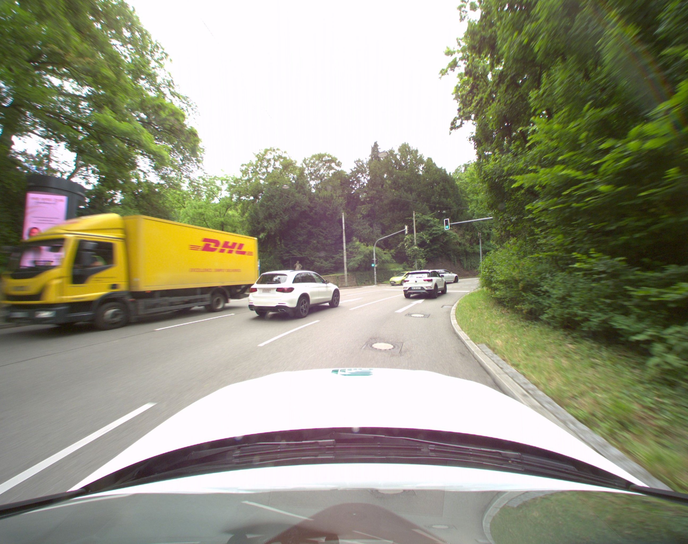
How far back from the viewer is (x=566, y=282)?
459cm

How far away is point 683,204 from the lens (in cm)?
284

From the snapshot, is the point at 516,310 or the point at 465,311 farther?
the point at 465,311

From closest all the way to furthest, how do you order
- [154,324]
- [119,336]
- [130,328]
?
[119,336]
[130,328]
[154,324]

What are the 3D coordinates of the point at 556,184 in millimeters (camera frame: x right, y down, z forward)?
(3486, -1415, 4313)

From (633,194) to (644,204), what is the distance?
0.26 meters

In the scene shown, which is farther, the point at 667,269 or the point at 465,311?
the point at 465,311

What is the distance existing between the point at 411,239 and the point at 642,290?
35.2 m

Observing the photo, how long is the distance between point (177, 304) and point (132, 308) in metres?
1.33

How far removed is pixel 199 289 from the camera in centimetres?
1042

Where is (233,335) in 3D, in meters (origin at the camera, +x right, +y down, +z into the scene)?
(-2.80, 1.57, 6.28)

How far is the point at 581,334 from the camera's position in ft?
14.5

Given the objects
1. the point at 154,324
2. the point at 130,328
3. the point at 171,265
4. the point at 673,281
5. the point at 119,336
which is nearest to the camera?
the point at 673,281

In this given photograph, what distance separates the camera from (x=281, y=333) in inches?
259

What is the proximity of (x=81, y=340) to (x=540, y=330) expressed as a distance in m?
9.75

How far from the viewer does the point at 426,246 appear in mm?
36694

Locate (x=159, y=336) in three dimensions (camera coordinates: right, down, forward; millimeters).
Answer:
(-4511, 1557, 6124)

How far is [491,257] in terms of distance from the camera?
28.5ft

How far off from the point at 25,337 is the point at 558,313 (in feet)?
38.0

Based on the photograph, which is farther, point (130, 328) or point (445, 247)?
point (445, 247)

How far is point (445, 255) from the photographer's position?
127 feet

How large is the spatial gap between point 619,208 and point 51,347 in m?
10.1

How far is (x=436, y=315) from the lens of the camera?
898 cm
